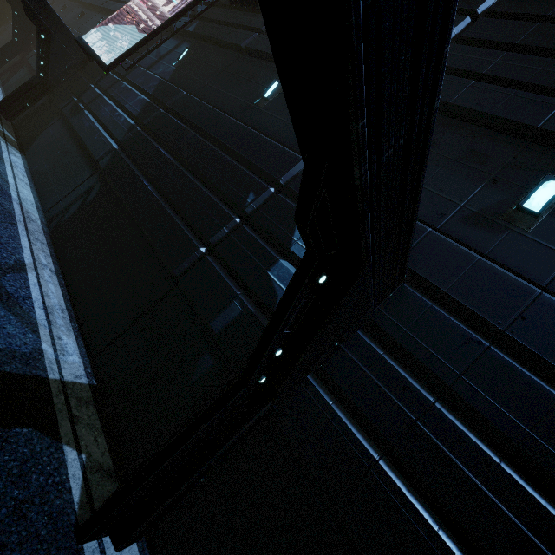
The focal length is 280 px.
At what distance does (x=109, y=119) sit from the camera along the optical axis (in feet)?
32.0

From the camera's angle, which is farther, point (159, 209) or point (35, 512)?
point (159, 209)

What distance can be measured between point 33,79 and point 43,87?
1.37 ft

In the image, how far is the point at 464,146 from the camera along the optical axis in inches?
194

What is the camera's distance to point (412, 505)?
2.88m

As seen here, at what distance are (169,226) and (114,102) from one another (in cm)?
841

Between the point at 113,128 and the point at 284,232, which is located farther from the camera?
the point at 113,128

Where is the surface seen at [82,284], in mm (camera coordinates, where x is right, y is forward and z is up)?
(-4535, 6465, -152)

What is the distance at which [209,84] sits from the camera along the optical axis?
9055 mm

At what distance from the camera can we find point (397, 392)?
3375 mm

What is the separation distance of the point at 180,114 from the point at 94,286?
18.4 feet

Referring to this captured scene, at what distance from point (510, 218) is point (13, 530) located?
7018mm

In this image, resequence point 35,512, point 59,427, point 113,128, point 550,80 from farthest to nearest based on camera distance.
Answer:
point 113,128, point 550,80, point 59,427, point 35,512

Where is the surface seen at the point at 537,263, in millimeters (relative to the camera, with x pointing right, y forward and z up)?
(3495, 3734, 193)

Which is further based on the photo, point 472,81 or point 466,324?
point 472,81

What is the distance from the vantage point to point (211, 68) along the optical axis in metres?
9.55

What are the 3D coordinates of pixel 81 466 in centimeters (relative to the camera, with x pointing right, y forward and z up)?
(-262, 371, -253)

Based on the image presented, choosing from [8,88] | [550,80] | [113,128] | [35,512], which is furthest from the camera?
[8,88]

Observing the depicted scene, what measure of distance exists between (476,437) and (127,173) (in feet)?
30.0

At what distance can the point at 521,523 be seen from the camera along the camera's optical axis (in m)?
2.60

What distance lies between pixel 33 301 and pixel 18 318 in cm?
72

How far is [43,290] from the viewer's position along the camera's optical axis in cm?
583

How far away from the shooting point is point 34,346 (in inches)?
179
